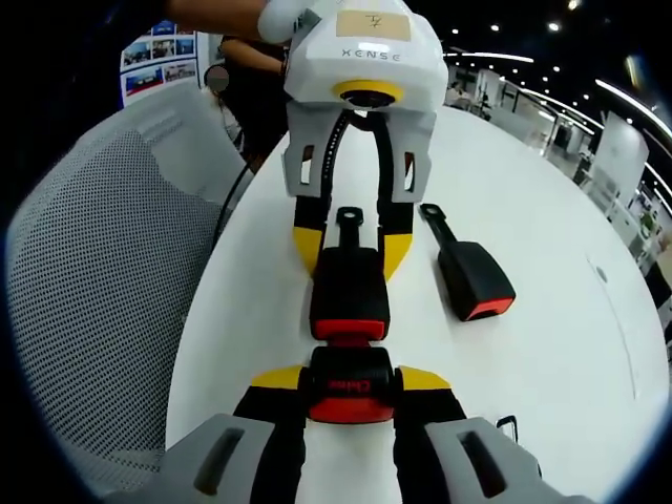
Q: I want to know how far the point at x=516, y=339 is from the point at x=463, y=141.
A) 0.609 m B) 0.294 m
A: A)
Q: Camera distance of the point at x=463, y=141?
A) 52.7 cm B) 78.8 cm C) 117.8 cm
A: A)
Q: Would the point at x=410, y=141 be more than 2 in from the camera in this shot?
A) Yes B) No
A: A)
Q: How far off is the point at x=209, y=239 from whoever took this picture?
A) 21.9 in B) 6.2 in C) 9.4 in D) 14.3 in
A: C)
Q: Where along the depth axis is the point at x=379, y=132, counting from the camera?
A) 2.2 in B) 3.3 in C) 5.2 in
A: C)
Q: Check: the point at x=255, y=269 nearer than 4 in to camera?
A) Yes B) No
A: B)
